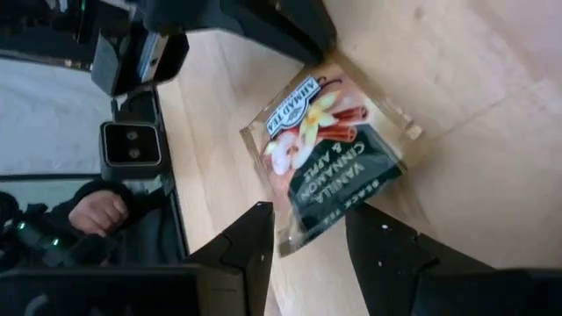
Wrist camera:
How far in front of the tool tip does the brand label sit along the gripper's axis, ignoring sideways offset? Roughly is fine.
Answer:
~0.04m
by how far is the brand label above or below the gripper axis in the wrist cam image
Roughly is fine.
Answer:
0.03m up
